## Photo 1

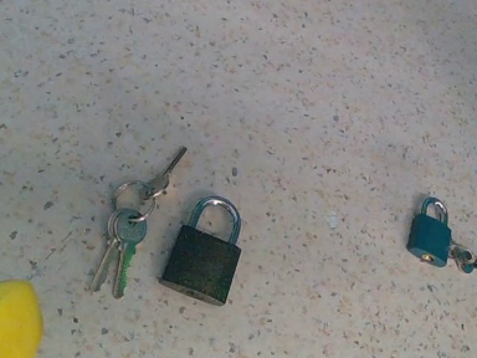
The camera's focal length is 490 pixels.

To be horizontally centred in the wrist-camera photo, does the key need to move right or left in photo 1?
right
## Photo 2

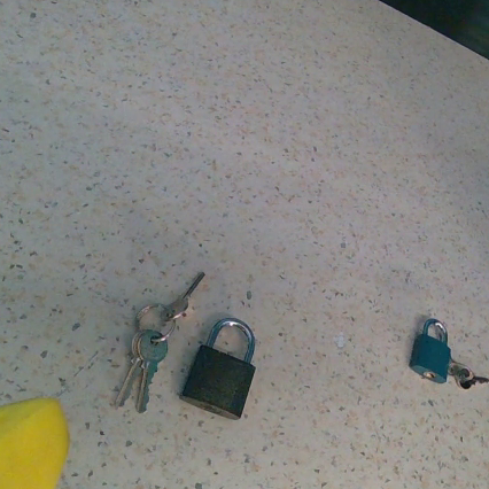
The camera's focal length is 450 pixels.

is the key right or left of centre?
left
